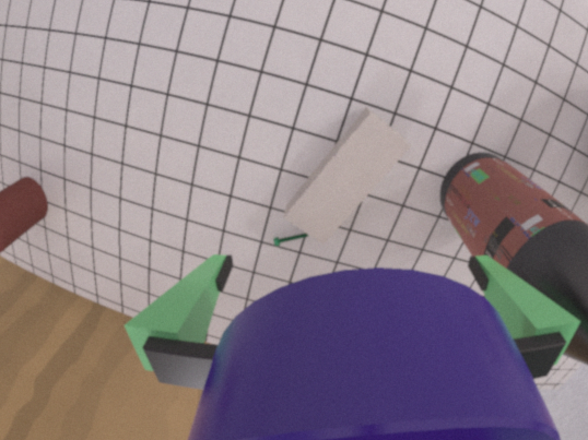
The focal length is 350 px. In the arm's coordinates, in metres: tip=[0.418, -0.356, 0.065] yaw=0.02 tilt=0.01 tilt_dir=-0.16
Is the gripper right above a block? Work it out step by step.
Block: at (345, 176)
Spot straight below the gripper: (342, 172)
Offset right in the image: about 0.003 m
Offset up in the image: about -0.003 m
Image right, in the arm's axes = (cos(yaw), sin(yaw)) = (cos(0.02), sin(0.02)) = (1.000, 0.020)
Image up, in the arm's axes = (-sin(yaw), cos(yaw)) = (-0.020, 1.000)
Move = offset right * image right + offset up * image up = 0.003 * (1.000, 0.020) + (-0.003) * (-0.020, 1.000) = (0.003, -0.003) m
Target = tip + move = (0.418, -0.356) + (0.003, -0.003) = (0.421, -0.359) m
Length of the move = sqrt(0.003^2 + (-0.003)^2) = 0.004 m
Lined up (within 0.02 m)? 0.004 < 0.02, so yes
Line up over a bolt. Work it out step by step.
Bolt: at (295, 237)
Spot straight below the gripper: (342, 172)
Offset right in the image: about -0.036 m
Offset up in the image: about -0.064 m
Image right, in the arm's axes = (cos(yaw), sin(yaw)) = (cos(0.02), sin(0.02)) = (1.000, 0.020)
Image up, in the arm's axes = (-sin(yaw), cos(yaw)) = (-0.020, 1.000)
Move = offset right * image right + offset up * image up = -0.036 * (1.000, 0.020) + (-0.064) * (-0.020, 1.000) = (-0.035, -0.065) m
Target = tip + move = (0.418, -0.356) + (-0.035, -0.065) = (0.383, -0.421) m
Length of the move = sqrt((-0.035)^2 + (-0.065)^2) = 0.074 m
Lined up before moving (within 0.02 m)? 0.074 >= 0.02, so no
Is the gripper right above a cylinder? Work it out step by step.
Cylinder: at (10, 213)
Spot straight below the gripper: (342, 172)
Offset right in the image: about -0.298 m
Offset up in the image: about -0.022 m
Image right, in the arm's axes = (cos(yaw), sin(yaw)) = (cos(0.02), sin(0.02)) = (1.000, 0.020)
Image up, in the arm's axes = (-sin(yaw), cos(yaw)) = (-0.020, 1.000)
Move = offset right * image right + offset up * image up = -0.298 * (1.000, 0.020) + (-0.022) * (-0.020, 1.000) = (-0.298, -0.028) m
Target = tip + move = (0.418, -0.356) + (-0.298, -0.028) = (0.120, -0.384) m
Length of the move = sqrt((-0.298)^2 + (-0.028)^2) = 0.299 m
Lined up (within 0.02 m)? 0.299 >= 0.02, so no
